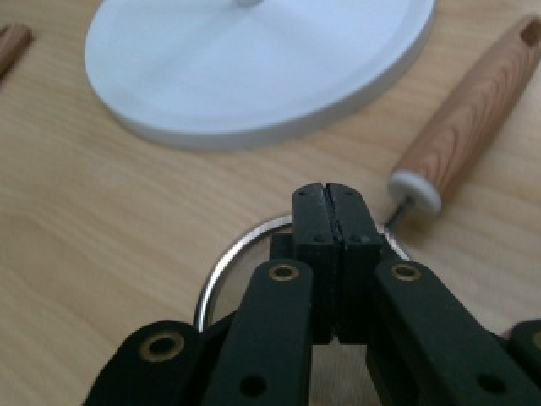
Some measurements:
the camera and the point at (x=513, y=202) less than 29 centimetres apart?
Yes.
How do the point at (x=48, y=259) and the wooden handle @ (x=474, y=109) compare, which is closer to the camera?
The wooden handle @ (x=474, y=109).
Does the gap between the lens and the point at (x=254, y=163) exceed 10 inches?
No.
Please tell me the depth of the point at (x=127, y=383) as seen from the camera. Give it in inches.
Approx. 2.1 inches.
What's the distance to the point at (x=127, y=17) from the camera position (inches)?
Approx. 9.3 inches.
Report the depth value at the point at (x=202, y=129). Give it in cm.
Approx. 17.4 centimetres.
